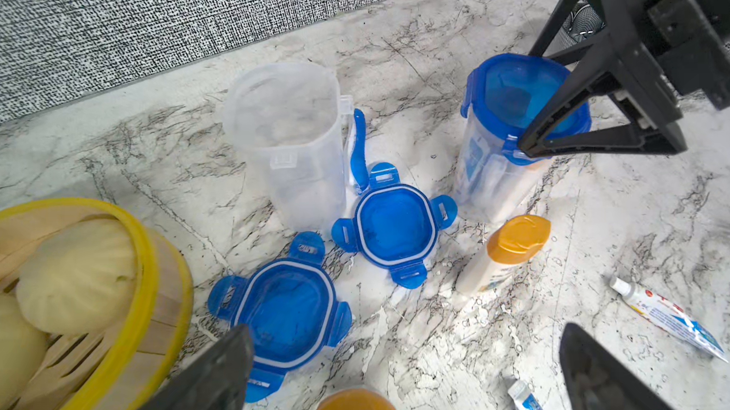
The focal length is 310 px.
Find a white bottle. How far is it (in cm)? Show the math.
Position in the image: (516, 241)
Edge pixels: (488, 240), (515, 269)
Apparent size = √((515 − 488)² + (269 − 240)²) = 40 px
True size ≈ 2.7 cm
Depth = focal length × true size ÷ apparent size = 310 × 2.7 ÷ 40 = 20.9 cm
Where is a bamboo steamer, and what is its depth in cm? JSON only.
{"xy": [101, 371], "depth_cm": 18.5}
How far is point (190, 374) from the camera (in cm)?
7.1
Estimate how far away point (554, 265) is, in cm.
30.9
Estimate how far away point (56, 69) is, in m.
0.359
